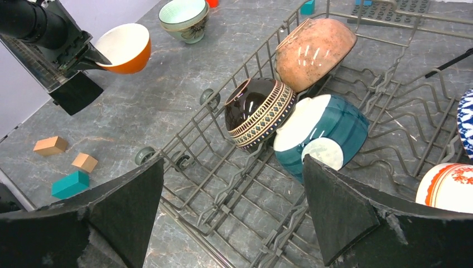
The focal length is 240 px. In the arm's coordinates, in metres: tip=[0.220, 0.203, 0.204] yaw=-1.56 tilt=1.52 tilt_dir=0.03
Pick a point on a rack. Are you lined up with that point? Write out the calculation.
Rack: at (233, 199)
Spot straight below the gripper: (270, 233)
Offset right in the picture ≈ -0.047 m
Offset up in the picture ≈ 0.050 m
Picture right, in the arm's axes = (cos(yaw), sin(yaw)) = (cos(-1.56), sin(-1.56)) = (0.011, -1.000)
Picture up, in the arm's axes = (-sin(yaw), cos(yaw)) = (1.000, 0.011)
Move = offset right × picture right + offset up × picture up = -0.047 × (0.011, -1.000) + 0.050 × (1.000, 0.011) = (0.049, 0.048) m
Target = tip + move = (0.220, 0.203) + (0.049, 0.048) = (0.269, 0.251) m
Distance to move = √(0.049² + 0.048²) = 0.069 m
Lined up (within 0.02 m)? 0.069 ≥ 0.02, so no
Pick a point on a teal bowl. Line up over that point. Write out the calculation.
Teal bowl: at (322, 131)
Spot straight below the gripper: (270, 233)
Offset right in the picture ≈ 0.071 m
Offset up in the picture ≈ 0.071 m
Picture right, in the arm's axes = (cos(yaw), sin(yaw)) = (cos(-1.56), sin(-1.56)) = (0.011, -1.000)
Picture up, in the arm's axes = (-sin(yaw), cos(yaw)) = (1.000, 0.011)
Move = offset right × picture right + offset up × picture up = 0.071 × (0.011, -1.000) + 0.071 × (1.000, 0.011) = (0.072, -0.070) m
Target = tip + move = (0.220, 0.203) + (0.072, -0.070) = (0.292, 0.133) m
Distance to move = √(0.072² + (-0.070)²) = 0.100 m
Lined up to begin with (within 0.02 m)? 0.100 ≥ 0.02, so no
